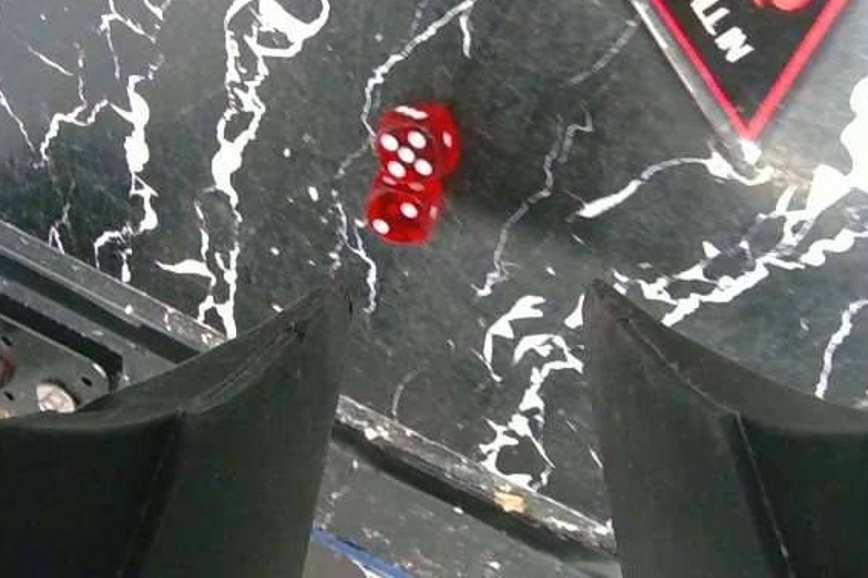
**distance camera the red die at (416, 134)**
About 15 centimetres

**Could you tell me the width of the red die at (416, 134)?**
About 2 centimetres

